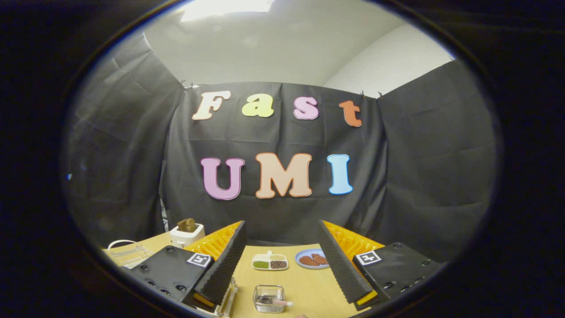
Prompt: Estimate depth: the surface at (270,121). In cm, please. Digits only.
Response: 100.6

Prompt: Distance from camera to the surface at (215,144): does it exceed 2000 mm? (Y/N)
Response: N

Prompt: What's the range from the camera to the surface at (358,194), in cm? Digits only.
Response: 84.7

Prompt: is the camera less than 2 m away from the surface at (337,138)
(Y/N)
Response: Y

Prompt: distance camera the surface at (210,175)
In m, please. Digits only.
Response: 0.879

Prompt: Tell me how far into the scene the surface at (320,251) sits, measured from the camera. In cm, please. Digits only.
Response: 58.1

